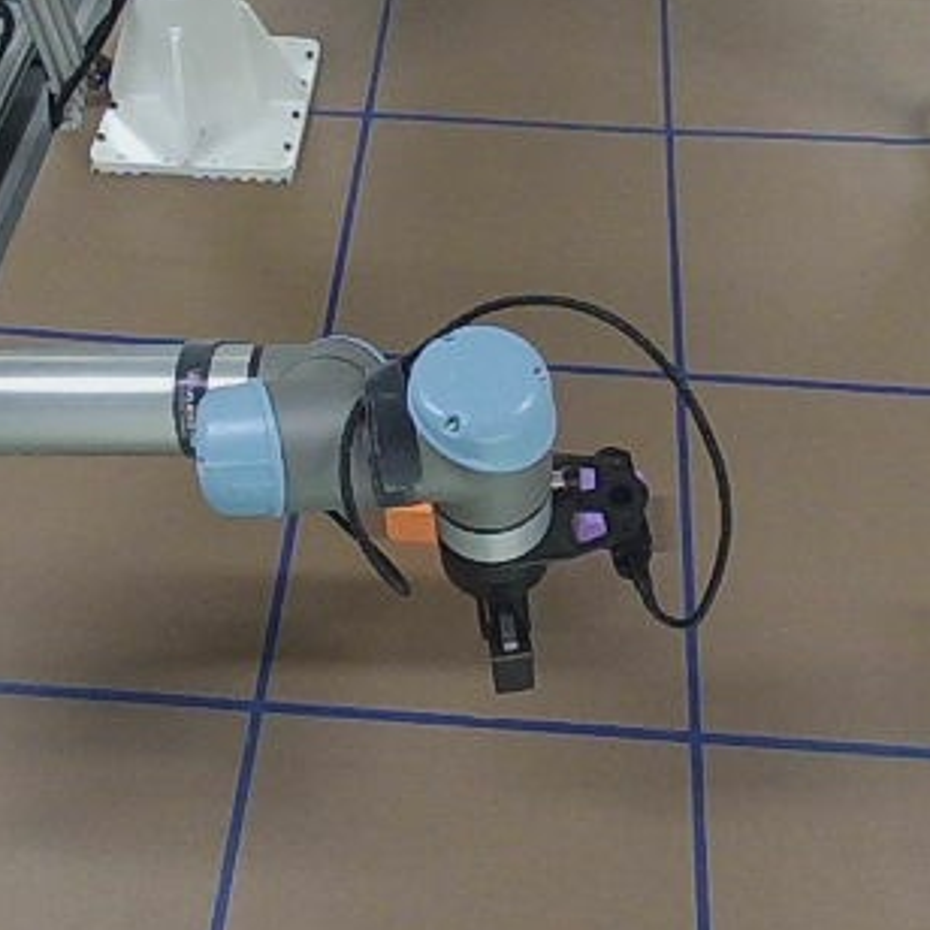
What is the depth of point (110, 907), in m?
0.923
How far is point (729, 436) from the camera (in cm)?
119.2
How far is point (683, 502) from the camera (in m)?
1.142
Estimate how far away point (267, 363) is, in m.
0.721
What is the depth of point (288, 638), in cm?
105.7
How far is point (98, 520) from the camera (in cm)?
112.8
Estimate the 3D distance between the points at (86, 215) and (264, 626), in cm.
60.4
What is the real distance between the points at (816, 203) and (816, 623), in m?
0.569
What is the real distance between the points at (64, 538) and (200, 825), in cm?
32.7
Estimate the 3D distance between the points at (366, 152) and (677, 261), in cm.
42.4
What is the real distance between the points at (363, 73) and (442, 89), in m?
0.112
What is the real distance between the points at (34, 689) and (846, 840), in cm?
73.6
